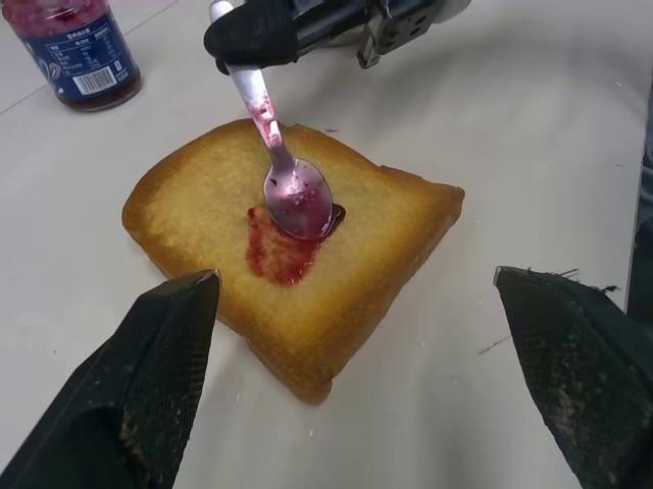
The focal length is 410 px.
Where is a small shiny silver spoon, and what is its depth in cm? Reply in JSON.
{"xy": [296, 188], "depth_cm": 16.8}
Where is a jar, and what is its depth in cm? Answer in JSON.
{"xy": [73, 40], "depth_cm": 23.9}
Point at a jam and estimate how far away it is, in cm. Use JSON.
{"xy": [280, 257], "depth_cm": 16.4}
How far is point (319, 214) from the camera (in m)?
0.17
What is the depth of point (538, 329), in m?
0.08
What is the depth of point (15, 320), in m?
0.18
